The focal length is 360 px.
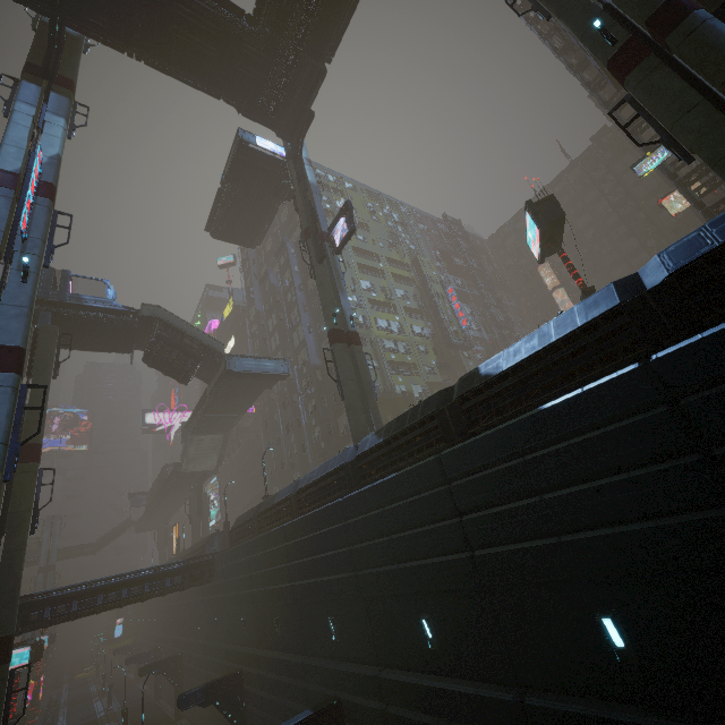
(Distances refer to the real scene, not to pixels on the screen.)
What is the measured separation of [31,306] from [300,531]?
15.0 meters

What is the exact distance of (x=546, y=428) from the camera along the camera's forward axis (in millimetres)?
8656

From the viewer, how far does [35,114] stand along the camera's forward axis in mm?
18625

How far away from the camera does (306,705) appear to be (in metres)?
16.3

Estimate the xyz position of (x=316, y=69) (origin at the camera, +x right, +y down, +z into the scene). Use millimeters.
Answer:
(-3318, -21180, 26219)

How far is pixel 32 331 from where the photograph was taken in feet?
76.1

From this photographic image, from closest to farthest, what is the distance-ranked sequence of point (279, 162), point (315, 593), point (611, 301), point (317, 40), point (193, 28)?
point (611, 301)
point (315, 593)
point (193, 28)
point (317, 40)
point (279, 162)

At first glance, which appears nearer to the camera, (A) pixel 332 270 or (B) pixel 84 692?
(A) pixel 332 270

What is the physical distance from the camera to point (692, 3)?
34.6 ft

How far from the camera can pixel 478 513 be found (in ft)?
32.9

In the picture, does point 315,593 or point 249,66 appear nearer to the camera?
point 315,593

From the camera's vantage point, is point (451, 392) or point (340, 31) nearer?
point (451, 392)

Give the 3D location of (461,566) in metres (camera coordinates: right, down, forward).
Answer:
(2.81, 5.80, 10.29)

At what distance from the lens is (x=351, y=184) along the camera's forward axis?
2299 inches

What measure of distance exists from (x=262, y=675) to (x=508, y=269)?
76404 mm

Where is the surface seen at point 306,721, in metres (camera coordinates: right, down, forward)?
(-2.07, 13.22, 13.37)

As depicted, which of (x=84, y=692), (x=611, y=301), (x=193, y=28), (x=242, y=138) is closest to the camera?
(x=611, y=301)

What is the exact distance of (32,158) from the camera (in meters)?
17.7

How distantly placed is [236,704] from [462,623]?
20017mm

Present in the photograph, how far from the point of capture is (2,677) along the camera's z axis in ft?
51.9

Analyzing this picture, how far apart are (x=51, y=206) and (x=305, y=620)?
22678 mm

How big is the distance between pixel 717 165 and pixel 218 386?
114ft

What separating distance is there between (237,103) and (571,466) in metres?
32.8
